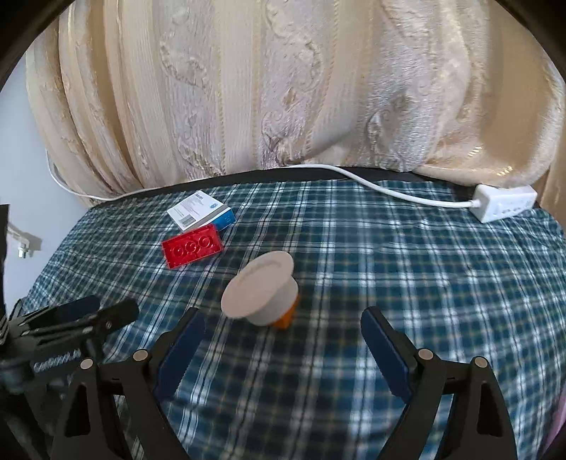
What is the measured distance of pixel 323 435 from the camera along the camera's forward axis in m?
0.099

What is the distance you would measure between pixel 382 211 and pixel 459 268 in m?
0.113

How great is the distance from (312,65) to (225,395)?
36.3 centimetres

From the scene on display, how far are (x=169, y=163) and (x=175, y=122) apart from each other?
95mm

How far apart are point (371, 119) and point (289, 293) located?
0.227 m

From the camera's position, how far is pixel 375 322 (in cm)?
9.1

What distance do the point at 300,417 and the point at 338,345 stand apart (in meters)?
0.059

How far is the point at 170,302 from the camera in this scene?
0.194 meters

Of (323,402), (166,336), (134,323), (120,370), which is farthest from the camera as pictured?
(134,323)

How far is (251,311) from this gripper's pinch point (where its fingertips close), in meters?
0.024

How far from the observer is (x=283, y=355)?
5.75 inches

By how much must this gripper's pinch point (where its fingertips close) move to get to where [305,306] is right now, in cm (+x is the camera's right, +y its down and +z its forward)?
(1.6, 1.0, 4.3)

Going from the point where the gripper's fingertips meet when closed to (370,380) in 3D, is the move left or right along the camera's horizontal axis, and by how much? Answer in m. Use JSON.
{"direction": "right", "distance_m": 0.057}

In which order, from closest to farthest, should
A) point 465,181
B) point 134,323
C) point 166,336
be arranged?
point 166,336 < point 134,323 < point 465,181

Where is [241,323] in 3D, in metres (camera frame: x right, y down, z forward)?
(-0.035, 0.061, 0.169)

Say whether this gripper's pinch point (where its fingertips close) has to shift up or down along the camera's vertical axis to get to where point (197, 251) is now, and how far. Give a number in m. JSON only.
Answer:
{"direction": "up", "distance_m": 0.035}

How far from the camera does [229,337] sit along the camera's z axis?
0.530 feet

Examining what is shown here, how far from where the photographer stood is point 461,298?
144 millimetres

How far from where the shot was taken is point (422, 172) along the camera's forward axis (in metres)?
0.258

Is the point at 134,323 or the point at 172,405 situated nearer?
the point at 172,405

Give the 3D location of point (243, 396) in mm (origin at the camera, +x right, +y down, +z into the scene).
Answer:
(-29, 102, 126)

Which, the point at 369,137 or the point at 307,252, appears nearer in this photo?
the point at 307,252

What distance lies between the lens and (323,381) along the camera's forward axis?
0.417 feet

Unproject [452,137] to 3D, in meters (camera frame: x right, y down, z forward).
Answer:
(0.252, -0.168, 0.224)

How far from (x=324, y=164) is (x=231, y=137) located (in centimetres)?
15.7

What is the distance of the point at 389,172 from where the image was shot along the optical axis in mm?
289

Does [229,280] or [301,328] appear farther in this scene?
[229,280]
